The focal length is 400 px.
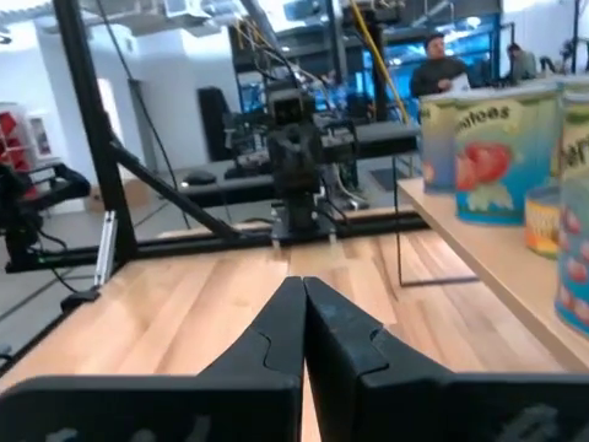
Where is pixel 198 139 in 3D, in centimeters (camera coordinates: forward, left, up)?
(486.8, 119.2, 100.3)

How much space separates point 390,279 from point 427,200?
7.76 inches

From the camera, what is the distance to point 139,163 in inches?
29.16

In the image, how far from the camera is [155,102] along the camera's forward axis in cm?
470.3

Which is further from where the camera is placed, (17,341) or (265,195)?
(265,195)

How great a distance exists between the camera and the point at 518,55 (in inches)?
156.38

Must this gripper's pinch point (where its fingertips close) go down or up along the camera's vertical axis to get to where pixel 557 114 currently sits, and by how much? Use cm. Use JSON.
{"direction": "up", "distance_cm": 9.5}

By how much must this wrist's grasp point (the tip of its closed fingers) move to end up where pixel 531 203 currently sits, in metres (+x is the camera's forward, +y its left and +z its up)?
(0.153, -0.146, 0.031)

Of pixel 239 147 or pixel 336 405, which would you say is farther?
pixel 239 147

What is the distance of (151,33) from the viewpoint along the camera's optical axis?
4469 mm

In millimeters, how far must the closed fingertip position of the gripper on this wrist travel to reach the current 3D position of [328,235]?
642

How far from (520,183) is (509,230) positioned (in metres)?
0.035

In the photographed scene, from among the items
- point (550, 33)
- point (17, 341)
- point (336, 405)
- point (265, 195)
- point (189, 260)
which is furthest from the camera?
point (550, 33)

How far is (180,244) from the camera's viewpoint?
79.4 cm

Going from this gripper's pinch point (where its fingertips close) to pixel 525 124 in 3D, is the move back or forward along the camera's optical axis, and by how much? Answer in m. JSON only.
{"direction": "forward", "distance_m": 0.177}

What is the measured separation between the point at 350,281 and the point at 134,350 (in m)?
0.305

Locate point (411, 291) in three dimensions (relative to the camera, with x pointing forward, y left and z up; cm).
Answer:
(53.6, -15.3, -9.3)

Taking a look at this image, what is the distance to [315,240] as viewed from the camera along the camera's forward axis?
765mm

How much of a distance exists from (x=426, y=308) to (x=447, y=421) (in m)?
0.484

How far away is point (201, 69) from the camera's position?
15.222 ft

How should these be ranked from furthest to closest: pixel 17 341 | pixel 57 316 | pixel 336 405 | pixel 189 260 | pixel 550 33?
pixel 550 33 → pixel 189 260 → pixel 57 316 → pixel 17 341 → pixel 336 405

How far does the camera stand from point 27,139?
446.1 cm

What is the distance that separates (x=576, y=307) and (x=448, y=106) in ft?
0.817

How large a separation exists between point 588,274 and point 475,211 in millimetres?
157

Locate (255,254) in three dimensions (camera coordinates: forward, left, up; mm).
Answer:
(737, 73, -62)

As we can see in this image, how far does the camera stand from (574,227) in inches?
6.72
